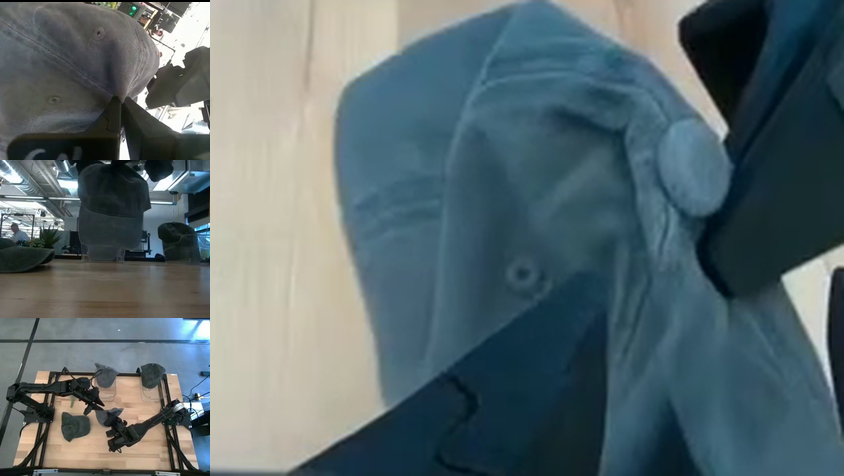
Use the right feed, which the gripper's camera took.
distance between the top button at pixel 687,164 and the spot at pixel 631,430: 4.7 centimeters
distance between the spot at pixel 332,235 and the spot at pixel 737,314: 29.1 centimeters
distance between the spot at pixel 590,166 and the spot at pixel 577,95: 1.3 centimeters
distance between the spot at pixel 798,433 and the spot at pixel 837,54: 7.0 centimeters
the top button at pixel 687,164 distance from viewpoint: 14.7 centimeters
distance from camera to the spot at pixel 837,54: 15.1 centimeters
